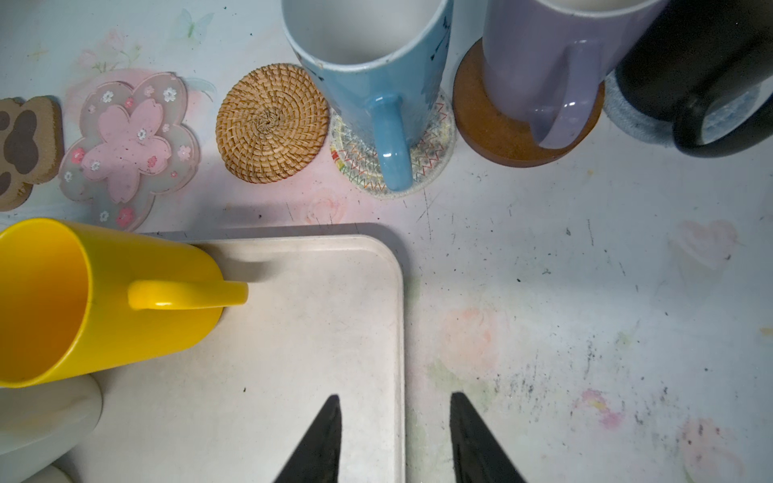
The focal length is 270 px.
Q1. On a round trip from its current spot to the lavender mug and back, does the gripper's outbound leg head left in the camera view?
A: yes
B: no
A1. B

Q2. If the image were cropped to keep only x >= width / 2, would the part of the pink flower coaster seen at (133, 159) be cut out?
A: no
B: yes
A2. B

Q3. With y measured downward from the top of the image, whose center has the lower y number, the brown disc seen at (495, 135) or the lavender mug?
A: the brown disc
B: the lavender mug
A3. B

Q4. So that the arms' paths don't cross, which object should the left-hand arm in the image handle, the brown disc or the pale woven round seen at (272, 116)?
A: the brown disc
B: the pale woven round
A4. B

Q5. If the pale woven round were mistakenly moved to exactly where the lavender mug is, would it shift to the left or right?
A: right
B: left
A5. A

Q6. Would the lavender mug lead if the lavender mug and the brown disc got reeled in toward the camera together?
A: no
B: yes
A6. B

